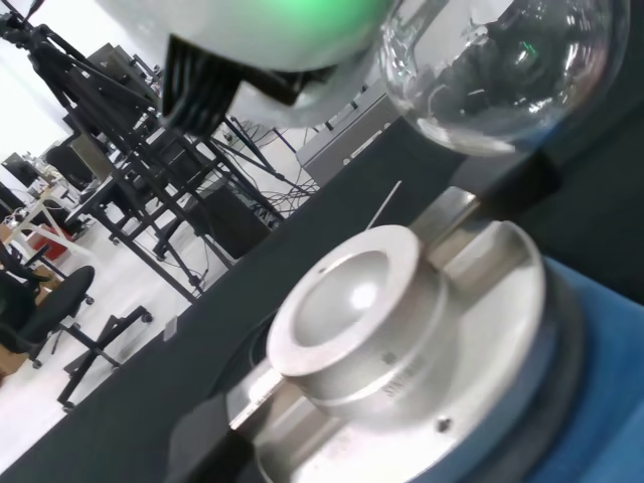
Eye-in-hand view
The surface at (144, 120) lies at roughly 2.335 m from the camera.
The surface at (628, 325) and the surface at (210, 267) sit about 2.552 m from each other.
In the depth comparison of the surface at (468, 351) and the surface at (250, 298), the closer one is the surface at (468, 351).
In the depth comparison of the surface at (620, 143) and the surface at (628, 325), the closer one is the surface at (628, 325).
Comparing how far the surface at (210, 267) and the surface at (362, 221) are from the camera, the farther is the surface at (210, 267).
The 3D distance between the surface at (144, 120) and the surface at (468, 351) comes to 2.299 m.
